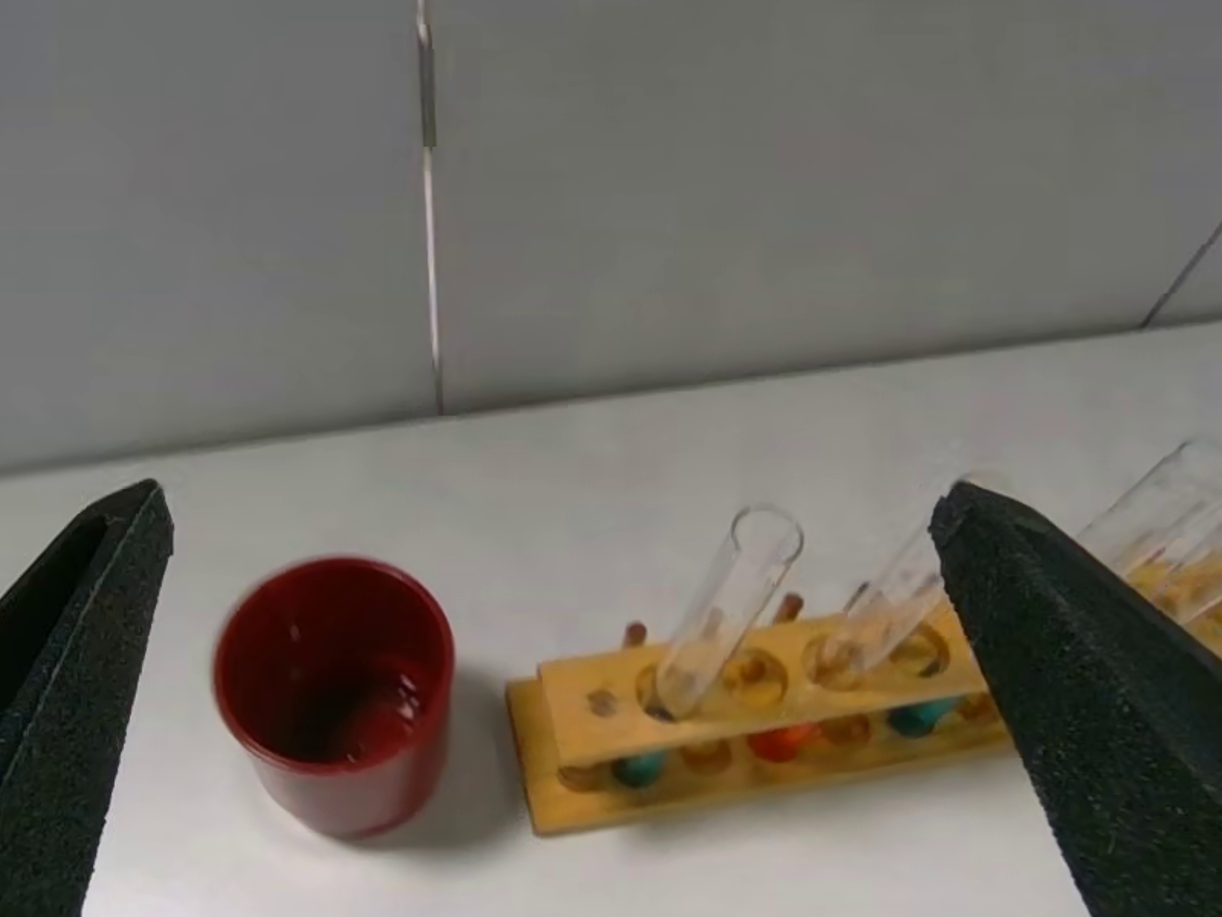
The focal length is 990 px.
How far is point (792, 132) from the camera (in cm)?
40.5
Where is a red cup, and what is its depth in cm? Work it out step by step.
Location: (335, 647)
Edges: (334, 558), (334, 835)
Apparent size = 835 − 558 = 277 px
True size ≈ 10.4 cm
Distance from the camera = focal length × true size ÷ apparent size = 990 × 10.4 ÷ 277 = 37.2 cm
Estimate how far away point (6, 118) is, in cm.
34.9
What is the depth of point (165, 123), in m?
0.36
